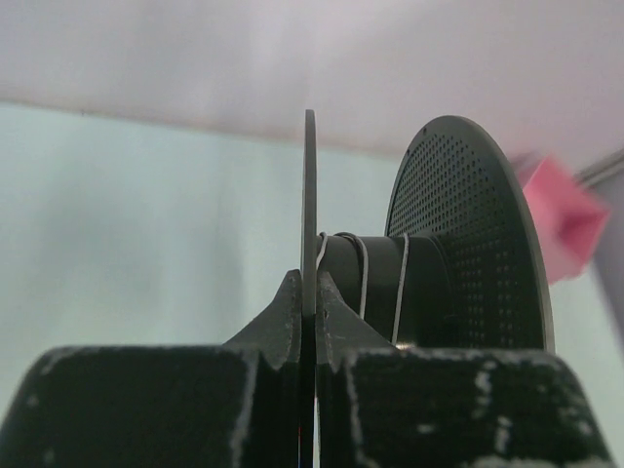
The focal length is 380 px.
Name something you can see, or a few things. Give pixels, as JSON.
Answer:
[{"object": "whitish cable", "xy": [365, 278]}]

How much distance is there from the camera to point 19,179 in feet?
1.388

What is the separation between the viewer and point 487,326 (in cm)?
14.0

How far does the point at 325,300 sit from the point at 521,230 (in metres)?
0.068

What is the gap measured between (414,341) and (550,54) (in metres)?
0.489

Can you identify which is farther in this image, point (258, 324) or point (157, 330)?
point (157, 330)

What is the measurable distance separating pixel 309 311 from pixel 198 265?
1.248 ft

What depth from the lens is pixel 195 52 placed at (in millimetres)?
425

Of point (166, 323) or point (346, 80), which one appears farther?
point (346, 80)

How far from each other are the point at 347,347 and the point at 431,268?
105 millimetres

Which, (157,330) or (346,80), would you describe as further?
(346,80)

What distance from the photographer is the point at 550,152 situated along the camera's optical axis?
0.692 m

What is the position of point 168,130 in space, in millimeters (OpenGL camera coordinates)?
(-200, 145, -515)

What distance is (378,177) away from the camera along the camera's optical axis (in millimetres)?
614

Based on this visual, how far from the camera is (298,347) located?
0.266 ft

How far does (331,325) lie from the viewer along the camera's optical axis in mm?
94

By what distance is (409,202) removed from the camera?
214 millimetres

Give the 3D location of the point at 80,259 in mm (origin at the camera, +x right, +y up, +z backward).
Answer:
(-257, -25, -414)
